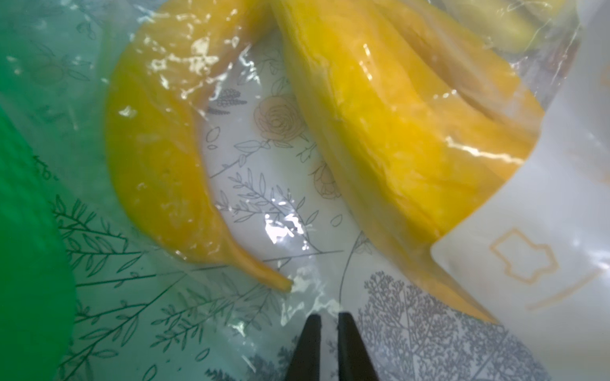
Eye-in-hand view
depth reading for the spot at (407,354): 0.11 m
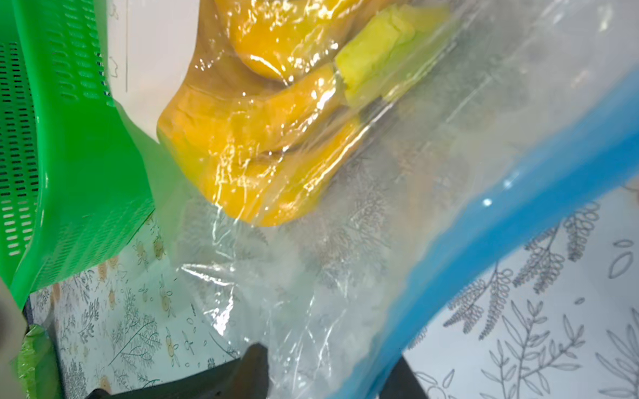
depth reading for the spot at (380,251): 0.17 m
